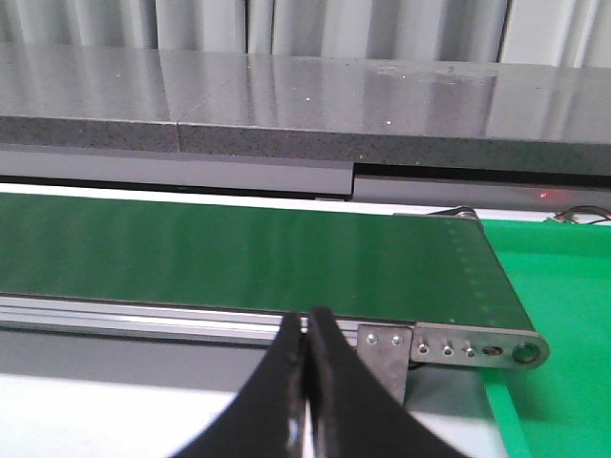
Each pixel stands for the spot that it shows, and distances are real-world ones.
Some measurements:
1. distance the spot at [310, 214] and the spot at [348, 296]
Estimated: 12.0 cm.
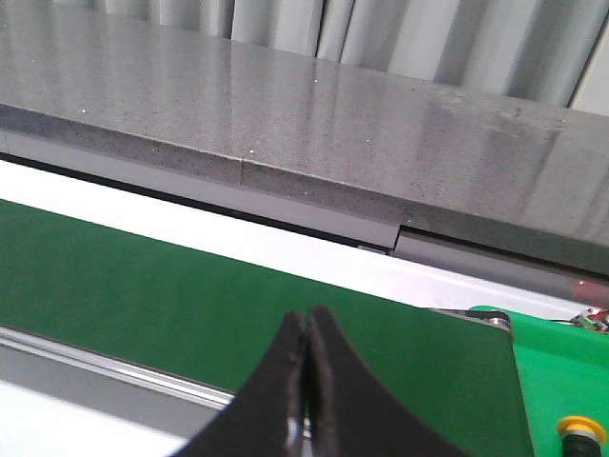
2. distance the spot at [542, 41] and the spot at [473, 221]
Estimated: 58.4 cm.
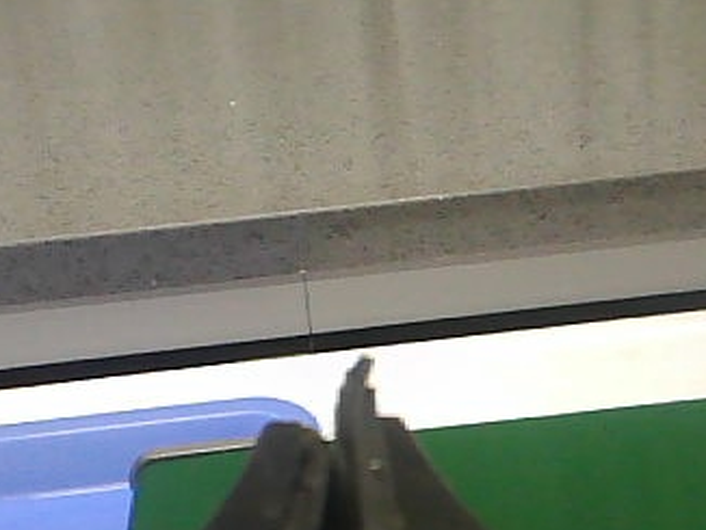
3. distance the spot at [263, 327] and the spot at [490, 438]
Estimated: 22.4 cm.
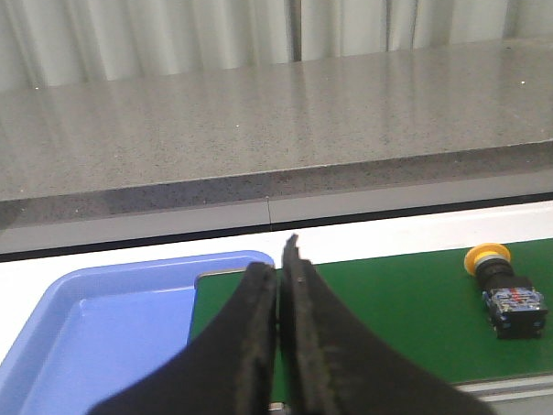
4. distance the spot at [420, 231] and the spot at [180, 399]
Estimated: 59.8 cm.
